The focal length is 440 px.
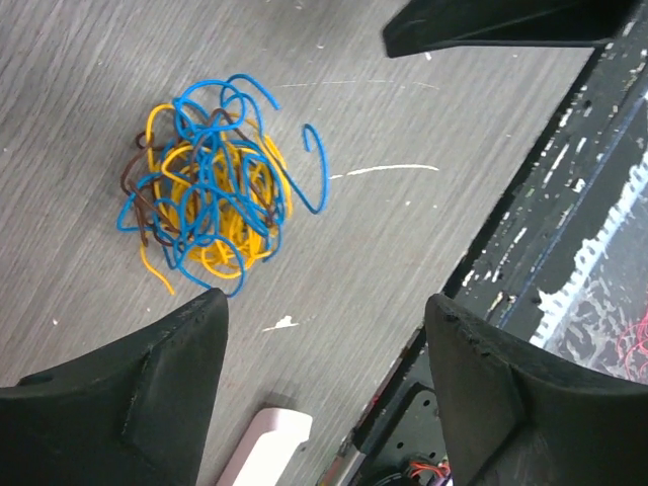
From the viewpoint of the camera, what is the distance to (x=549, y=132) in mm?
329

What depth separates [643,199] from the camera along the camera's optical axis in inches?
15.35

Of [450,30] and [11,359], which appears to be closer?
[450,30]

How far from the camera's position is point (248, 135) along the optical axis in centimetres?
24.0

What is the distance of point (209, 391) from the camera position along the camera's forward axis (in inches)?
4.95

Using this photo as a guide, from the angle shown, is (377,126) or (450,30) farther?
(377,126)

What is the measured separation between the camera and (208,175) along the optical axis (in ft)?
0.68

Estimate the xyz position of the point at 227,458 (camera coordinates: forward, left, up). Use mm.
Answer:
(296, 65, -146)

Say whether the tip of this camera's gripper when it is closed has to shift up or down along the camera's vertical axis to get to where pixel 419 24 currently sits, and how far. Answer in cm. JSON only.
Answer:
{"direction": "up", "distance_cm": 9.4}

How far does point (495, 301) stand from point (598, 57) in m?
0.20

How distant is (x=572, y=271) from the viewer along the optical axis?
0.38 meters

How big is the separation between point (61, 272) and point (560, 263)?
366mm

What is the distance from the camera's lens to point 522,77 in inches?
11.95

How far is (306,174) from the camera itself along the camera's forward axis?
0.26 metres

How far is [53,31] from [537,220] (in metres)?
0.34

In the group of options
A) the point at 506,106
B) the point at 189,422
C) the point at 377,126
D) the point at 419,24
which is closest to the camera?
the point at 189,422

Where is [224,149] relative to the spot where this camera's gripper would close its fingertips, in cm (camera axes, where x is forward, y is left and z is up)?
(6.2, 4.8, 6.4)

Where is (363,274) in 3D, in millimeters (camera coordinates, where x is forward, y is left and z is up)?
(297, -27, -22)

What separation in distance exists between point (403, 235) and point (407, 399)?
0.14 m

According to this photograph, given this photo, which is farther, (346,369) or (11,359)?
(346,369)

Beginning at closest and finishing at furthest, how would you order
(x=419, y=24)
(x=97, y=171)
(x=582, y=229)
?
1. (x=419, y=24)
2. (x=97, y=171)
3. (x=582, y=229)

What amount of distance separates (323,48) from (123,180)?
0.423 feet

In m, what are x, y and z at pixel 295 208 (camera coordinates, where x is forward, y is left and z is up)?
(0.264, 0.017, 0.021)

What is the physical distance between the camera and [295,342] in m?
0.29

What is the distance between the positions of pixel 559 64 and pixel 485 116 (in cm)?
7.4

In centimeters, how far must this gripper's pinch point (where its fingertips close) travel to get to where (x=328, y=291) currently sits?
14.1

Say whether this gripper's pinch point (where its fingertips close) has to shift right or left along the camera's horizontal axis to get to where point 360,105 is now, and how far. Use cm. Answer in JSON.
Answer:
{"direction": "right", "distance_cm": 2.2}
